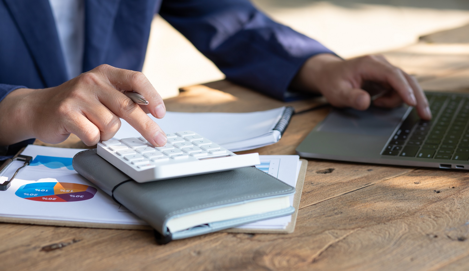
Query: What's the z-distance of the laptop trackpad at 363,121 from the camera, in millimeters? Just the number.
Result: 780
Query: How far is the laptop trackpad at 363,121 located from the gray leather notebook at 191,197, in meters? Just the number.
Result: 0.344
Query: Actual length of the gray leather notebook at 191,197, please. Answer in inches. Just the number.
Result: 7.2
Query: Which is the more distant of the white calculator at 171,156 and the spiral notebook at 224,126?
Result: spiral notebook
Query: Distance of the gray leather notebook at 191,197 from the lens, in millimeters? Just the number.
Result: 507
